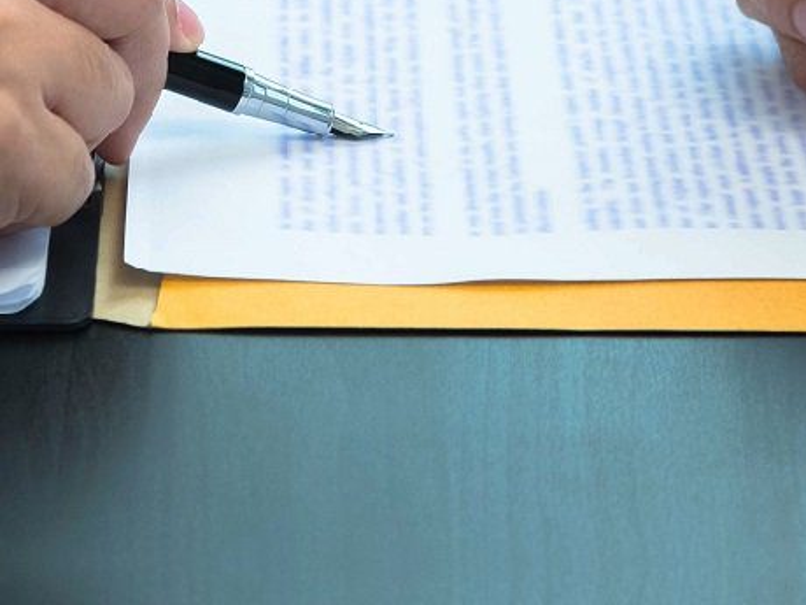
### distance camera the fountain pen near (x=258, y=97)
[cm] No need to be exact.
Approximately 71 cm.

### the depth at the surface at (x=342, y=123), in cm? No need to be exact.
Approximately 72 cm.

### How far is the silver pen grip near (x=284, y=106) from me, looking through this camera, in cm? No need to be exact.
Approximately 71 cm.

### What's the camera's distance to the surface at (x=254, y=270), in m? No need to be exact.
Approximately 0.68 m.

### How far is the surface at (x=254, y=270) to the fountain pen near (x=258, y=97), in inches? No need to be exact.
Approximately 2 in.

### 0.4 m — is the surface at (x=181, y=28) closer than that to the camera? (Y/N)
N.

